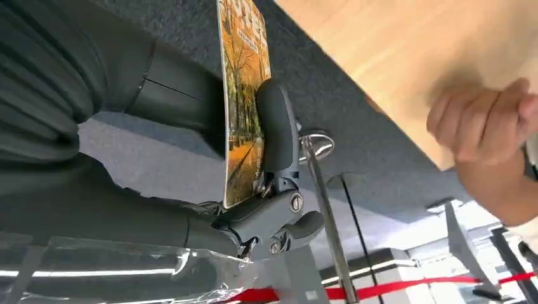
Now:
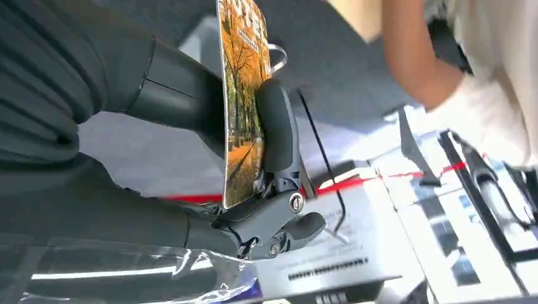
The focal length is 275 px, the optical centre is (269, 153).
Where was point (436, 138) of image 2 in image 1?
[487, 236]
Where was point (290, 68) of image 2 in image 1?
[334, 154]
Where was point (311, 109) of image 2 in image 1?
[351, 193]
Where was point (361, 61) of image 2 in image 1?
[407, 154]
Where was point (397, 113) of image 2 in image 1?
[443, 206]
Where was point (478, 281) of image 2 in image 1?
out of view
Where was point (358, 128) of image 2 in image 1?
[399, 218]
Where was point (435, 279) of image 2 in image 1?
out of view
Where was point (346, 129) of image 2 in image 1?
[386, 216]
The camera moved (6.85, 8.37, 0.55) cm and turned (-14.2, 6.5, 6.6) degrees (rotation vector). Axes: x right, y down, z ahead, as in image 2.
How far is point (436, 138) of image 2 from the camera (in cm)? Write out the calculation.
Same point in image 1: (487, 236)
Lens distortion: small
With the camera's turn undone = (487, 236) rotated by (14.2, -6.5, -6.6) degrees = (438, 141)
Disparity in y = 141 − 138 = 3 px, too small to triangulate
Estimated depth ≈ 503.1 cm
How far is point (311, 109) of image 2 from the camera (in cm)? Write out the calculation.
Same point in image 1: (351, 193)
Lens distortion: small
With the camera's turn undone = (351, 193) rotated by (14.2, -6.5, -6.6) degrees = (318, 117)
Disparity in y = 117 − 109 = 8 px, too small to triangulate
Estimated depth ≈ 260.2 cm
